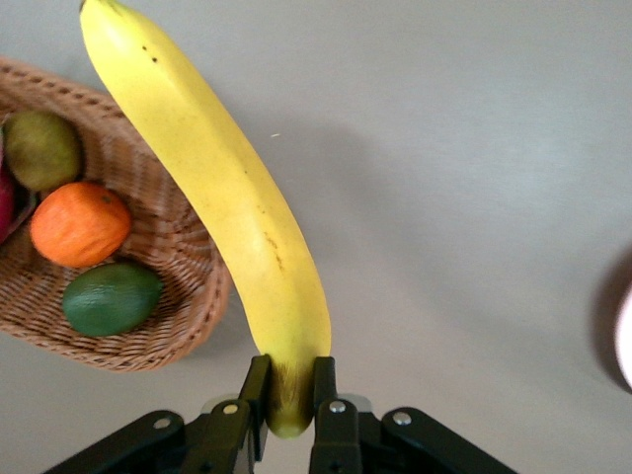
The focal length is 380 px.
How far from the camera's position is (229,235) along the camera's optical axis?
0.133m

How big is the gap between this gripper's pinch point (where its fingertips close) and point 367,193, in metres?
0.217

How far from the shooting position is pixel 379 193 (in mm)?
346

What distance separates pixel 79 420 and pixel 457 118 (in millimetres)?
540

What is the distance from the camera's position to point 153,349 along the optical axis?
0.346 metres

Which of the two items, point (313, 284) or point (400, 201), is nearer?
point (313, 284)

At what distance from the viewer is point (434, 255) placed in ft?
1.163

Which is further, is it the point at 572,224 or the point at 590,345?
the point at 590,345

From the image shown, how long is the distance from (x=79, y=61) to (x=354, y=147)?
26.3 centimetres

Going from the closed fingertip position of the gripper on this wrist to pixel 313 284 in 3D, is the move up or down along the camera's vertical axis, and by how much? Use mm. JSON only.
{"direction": "up", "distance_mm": 42}

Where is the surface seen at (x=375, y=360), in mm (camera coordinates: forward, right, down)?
(390, 59, 125)

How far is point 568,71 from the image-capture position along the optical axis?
30.2cm

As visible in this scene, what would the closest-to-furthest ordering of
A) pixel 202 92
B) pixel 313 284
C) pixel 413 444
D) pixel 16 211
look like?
pixel 413 444, pixel 202 92, pixel 313 284, pixel 16 211

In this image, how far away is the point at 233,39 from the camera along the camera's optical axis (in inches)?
12.90

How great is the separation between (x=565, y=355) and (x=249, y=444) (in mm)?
361

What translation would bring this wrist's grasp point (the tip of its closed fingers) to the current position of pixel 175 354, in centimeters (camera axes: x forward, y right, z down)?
(17.0, -11.5, 4.2)

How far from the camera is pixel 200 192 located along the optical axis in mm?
128

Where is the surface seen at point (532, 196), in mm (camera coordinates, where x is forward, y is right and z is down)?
(330, 186, -37)

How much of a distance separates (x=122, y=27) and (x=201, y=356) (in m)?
0.365

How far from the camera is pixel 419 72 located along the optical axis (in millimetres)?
316

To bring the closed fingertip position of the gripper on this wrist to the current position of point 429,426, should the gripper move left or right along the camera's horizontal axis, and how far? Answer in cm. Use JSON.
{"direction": "right", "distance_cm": 4.2}

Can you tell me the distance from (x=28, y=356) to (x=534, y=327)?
0.556 meters

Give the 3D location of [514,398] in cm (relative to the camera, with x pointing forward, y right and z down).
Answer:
(38.2, 19.8, 16.1)

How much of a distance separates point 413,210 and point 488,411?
0.225m

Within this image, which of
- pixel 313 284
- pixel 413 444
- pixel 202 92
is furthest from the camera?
pixel 313 284

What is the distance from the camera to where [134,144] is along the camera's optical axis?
0.321 metres
